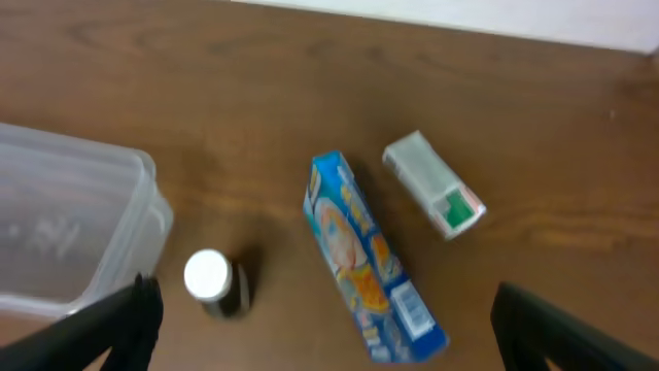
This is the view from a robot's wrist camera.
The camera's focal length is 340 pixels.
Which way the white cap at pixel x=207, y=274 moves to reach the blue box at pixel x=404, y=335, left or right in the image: right.
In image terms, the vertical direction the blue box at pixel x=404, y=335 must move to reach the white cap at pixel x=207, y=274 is up.
